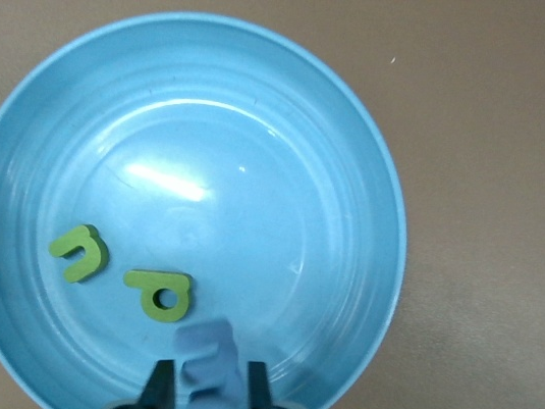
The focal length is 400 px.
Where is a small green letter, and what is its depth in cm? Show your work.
Pixel: (153, 283)
Edge pixels: (154, 319), (158, 272)
Apparent size = √((158 − 154)² + (319 − 272)²) = 47 px
Real size ≈ 2.3 cm
Distance from the camera = focal length × real size / apparent size = 400 × 2.3 / 47 = 19.6 cm
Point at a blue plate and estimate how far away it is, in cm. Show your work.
Pixel: (216, 160)
Edge pixels: (119, 399), (265, 30)
Apparent size = √((265 − 119)² + (399 − 30)²) = 397 px
Real size ≈ 18.2 cm
Distance from the camera = focal length × real size / apparent size = 400 × 18.2 / 397 = 18.3 cm
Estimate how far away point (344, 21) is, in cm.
19.0
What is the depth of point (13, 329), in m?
0.19
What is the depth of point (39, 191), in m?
0.19
